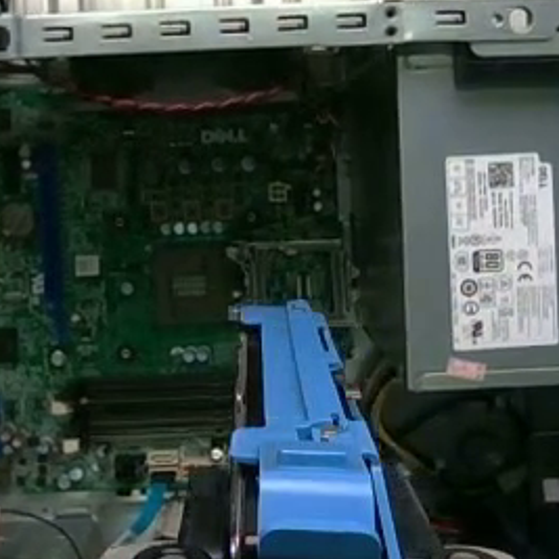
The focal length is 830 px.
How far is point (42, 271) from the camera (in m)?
0.47
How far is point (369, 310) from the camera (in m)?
0.42
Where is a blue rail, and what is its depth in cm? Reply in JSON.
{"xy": [298, 409], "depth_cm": 16.4}
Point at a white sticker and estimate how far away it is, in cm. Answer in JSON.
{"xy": [497, 243], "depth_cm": 32.9}
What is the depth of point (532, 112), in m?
0.33
